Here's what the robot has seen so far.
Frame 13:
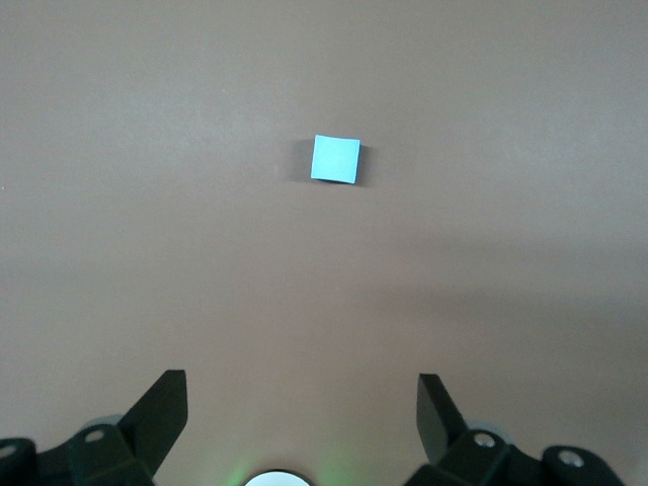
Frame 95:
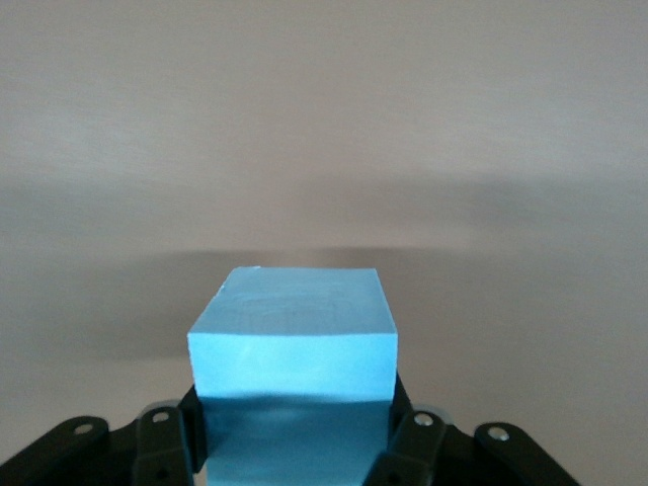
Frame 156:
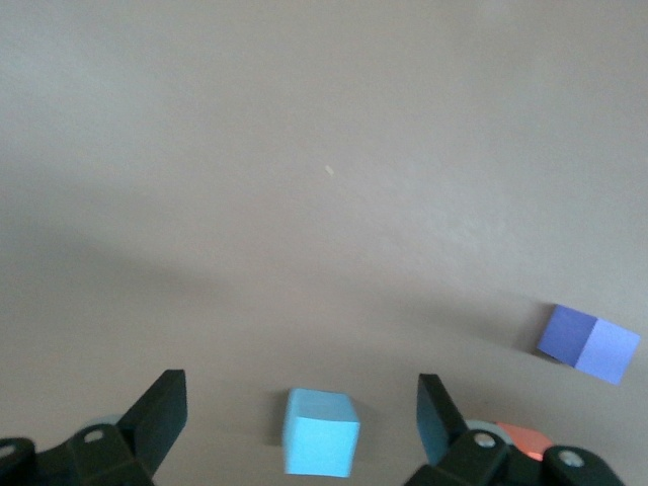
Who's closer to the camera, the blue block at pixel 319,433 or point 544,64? the blue block at pixel 319,433
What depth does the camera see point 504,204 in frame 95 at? around 254 millimeters
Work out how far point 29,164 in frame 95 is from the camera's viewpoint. around 229 millimeters
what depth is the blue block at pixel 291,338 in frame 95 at around 106 millimeters
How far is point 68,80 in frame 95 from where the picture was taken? around 223 millimeters
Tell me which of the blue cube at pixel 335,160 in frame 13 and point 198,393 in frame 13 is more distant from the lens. point 198,393 in frame 13
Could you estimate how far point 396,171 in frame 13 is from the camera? around 599 millimeters
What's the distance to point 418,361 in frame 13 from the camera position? around 648 millimeters
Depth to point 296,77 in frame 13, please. around 579 millimeters
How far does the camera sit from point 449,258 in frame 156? around 429 millimeters
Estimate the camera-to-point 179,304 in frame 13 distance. around 640 millimeters
